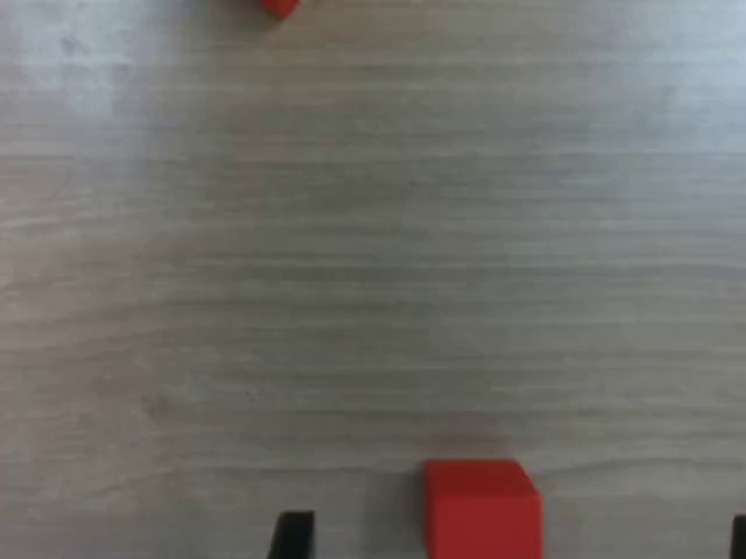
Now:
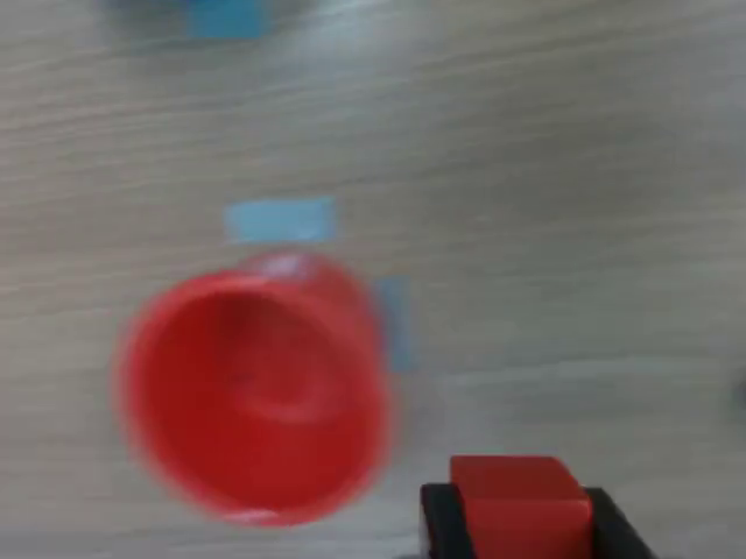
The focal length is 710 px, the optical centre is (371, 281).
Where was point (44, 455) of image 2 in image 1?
out of view
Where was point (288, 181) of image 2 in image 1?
out of view
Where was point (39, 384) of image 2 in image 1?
out of view
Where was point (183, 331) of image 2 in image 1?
out of view
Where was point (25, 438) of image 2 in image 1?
out of view
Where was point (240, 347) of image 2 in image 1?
out of view
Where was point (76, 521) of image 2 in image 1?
out of view
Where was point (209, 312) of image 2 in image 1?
out of view
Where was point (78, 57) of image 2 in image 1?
out of view
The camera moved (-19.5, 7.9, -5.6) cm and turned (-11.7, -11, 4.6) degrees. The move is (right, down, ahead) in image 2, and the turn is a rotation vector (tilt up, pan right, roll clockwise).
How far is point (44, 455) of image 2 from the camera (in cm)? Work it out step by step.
Same point in image 1: out of view, so can't triangulate
Depth by eye ≈ 35.2 cm
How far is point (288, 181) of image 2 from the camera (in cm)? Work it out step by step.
Same point in image 1: out of view, so can't triangulate
Depth by eye ≈ 29.7 cm
